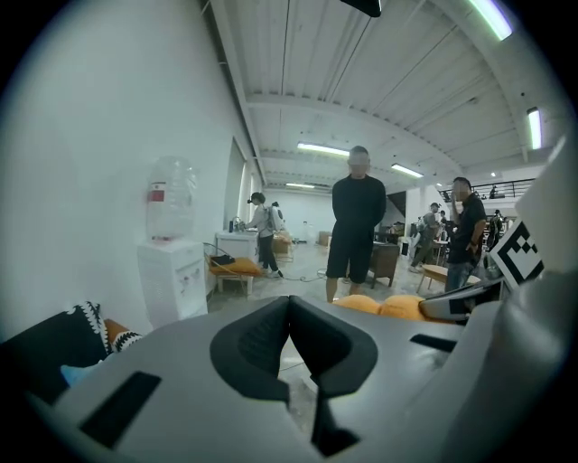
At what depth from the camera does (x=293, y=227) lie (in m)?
5.443

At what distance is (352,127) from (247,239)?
2.792 metres

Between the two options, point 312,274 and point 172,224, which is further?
point 312,274

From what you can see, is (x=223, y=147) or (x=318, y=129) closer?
(x=223, y=147)

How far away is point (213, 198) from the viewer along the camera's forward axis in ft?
5.094

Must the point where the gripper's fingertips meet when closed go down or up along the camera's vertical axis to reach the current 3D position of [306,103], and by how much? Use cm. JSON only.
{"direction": "up", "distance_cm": 191.0}

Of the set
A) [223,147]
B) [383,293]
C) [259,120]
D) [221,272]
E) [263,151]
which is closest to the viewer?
[221,272]

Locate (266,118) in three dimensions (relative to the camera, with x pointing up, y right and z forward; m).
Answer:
(2.067, -0.375, 2.199)

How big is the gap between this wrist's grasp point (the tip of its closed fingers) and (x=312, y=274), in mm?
2832

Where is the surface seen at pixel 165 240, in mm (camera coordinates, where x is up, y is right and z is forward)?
(-71, -663, 606)

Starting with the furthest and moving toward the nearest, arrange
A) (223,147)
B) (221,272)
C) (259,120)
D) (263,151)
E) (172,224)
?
(263,151)
(259,120)
(223,147)
(221,272)
(172,224)

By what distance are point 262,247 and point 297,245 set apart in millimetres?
3117

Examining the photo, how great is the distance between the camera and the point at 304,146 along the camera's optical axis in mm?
2583

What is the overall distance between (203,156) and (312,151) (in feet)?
10.179

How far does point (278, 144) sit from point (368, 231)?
311.6 cm

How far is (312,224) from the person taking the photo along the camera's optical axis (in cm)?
545.9

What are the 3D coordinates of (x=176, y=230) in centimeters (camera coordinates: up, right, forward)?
(-1.7, -62.4, 65.6)

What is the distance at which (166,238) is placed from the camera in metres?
0.609

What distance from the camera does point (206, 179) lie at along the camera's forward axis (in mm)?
1319

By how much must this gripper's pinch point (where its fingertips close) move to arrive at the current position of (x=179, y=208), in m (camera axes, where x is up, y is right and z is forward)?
(0.159, -0.612, 0.544)

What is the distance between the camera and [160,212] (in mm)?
582

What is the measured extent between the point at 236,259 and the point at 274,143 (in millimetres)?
3022

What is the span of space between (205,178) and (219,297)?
1476 millimetres

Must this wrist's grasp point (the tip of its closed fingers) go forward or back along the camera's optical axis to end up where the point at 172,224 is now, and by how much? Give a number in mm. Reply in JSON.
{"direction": "forward", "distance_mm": 523}

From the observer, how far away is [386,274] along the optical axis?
2.075 meters

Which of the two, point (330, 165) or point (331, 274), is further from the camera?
point (330, 165)

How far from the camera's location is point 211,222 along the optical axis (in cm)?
154.8
